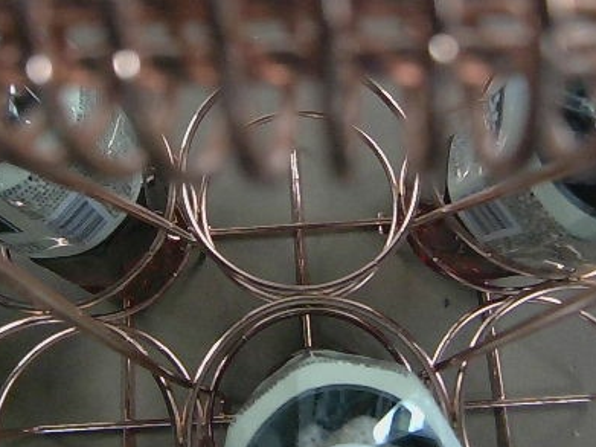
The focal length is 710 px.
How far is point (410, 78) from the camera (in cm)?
9.5
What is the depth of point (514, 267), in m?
0.240
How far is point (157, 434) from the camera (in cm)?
33.4
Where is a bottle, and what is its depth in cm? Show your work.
Location: (342, 427)
Endpoints: (230, 425), (448, 425)
Apparent size = 448 - 230 = 218 px
Physical size ~ 5.1 cm
Distance from the camera = focal length * physical size / apparent size = 710 * 5.1 / 218 = 16.6 cm
